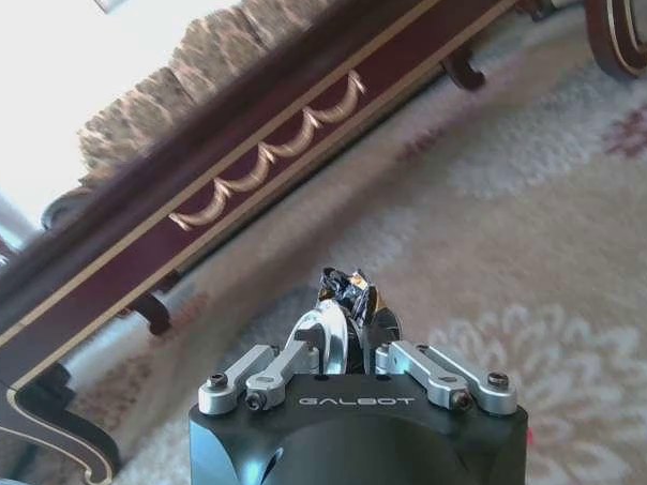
need distance the surface at (121, 437) to the surface at (421, 168)
I need it in meters. Just the number. 1.17
which is nearer, the surface at (5, 9) or the surface at (286, 210) surface at (286, 210)
Work out how far the surface at (266, 213) is from the camera's viewpoint. I need it in meters. Just the number. 2.16
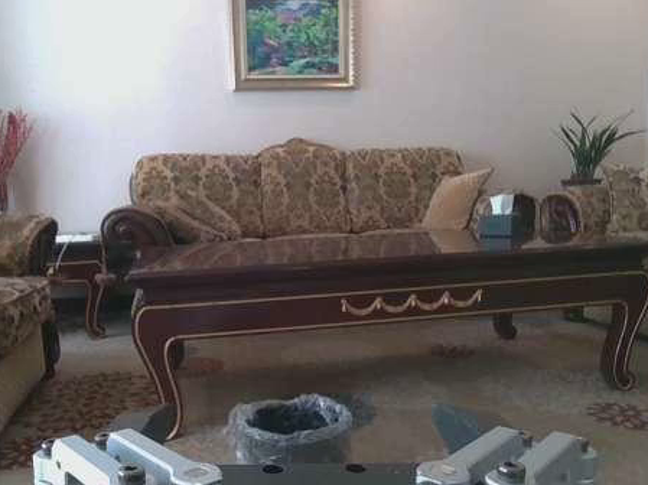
need distance the surface at (448, 357) to the surface at (410, 186)
I need it in meters. Just the number. 1.49
which is nearer, the surface at (448, 357) or the surface at (263, 72) surface at (448, 357)
Work out how far the surface at (410, 186) is from the camera's viewpoint. I need it in meters. Just the number. 3.65
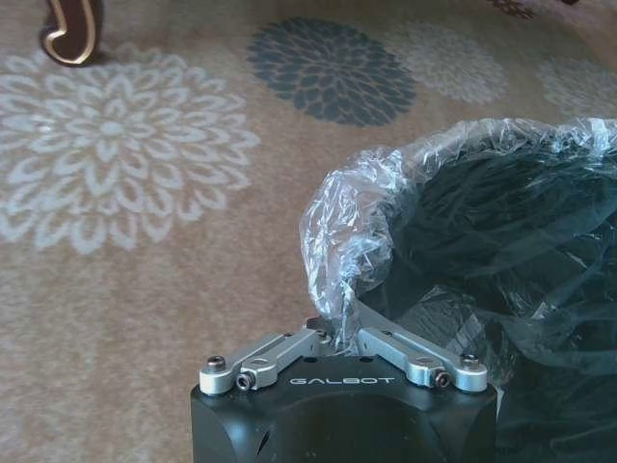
need distance the surface at (86, 231) to the surface at (186, 313)
I need it in meters. Just the number. 0.18
which is nearer, the surface at (155, 214) or the surface at (564, 174) surface at (564, 174)
Work out how far the surface at (86, 231) is from the camera's viewpoint. I need it in meters. Just the number. 0.49
